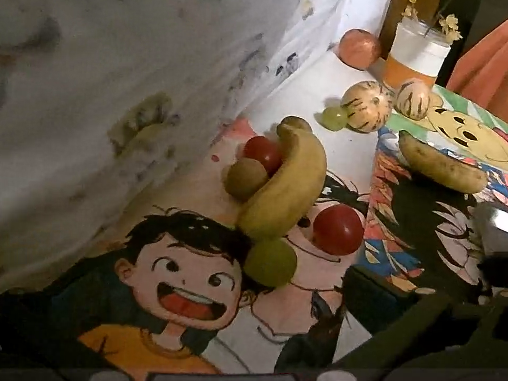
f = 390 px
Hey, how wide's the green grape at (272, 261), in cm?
2.7 centimetres
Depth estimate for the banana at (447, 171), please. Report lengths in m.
0.315 metres
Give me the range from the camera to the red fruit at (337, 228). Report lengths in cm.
22.6 centimetres
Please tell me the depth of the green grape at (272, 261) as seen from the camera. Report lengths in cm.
19.7 centimetres
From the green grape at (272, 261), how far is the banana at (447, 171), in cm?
22.2 centimetres
